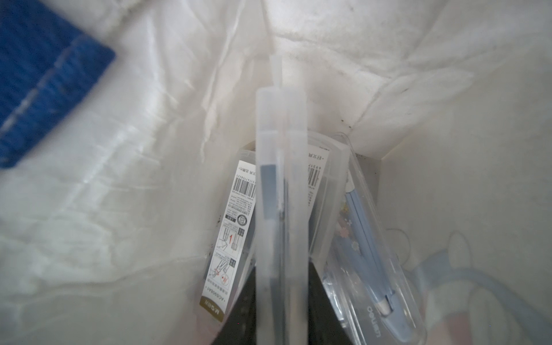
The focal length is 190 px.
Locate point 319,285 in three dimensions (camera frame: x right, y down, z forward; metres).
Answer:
(0.016, 0.045, 0.079)

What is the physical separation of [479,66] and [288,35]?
81 millimetres

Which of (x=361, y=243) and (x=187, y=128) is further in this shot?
(x=361, y=243)

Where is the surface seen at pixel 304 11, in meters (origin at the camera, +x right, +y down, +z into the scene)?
(0.009, -0.052, 0.070)

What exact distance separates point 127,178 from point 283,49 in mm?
87

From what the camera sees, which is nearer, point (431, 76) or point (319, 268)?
point (431, 76)

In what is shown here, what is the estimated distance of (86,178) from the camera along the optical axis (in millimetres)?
71

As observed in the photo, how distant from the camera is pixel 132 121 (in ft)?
0.239

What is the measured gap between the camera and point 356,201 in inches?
4.82

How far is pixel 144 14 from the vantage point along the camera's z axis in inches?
2.26

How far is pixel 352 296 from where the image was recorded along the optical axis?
0.403ft

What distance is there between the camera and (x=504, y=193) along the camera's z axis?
7.5cm

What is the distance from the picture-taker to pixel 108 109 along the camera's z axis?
0.065m

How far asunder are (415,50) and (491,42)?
28 millimetres

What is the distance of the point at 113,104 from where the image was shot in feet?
0.216

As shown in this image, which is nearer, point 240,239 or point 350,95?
point 350,95

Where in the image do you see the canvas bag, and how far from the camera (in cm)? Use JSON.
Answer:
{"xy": [418, 74], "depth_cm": 8.5}

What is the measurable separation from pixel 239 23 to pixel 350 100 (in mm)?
66
